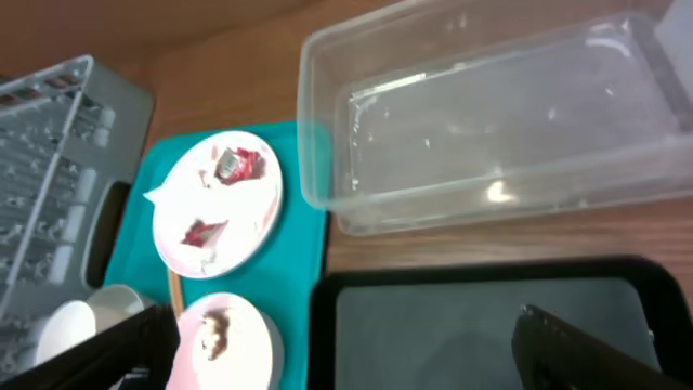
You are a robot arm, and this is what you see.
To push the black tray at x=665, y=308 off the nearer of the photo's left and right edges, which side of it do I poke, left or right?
Left
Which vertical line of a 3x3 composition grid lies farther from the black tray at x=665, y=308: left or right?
Left
